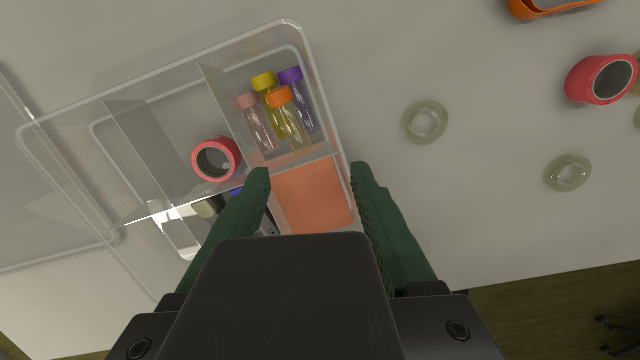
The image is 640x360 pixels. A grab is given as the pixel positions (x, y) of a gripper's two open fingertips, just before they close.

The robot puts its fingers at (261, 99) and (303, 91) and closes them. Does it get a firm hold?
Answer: Yes

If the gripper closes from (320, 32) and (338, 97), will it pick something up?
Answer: No

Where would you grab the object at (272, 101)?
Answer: [[273, 76], [290, 112]]

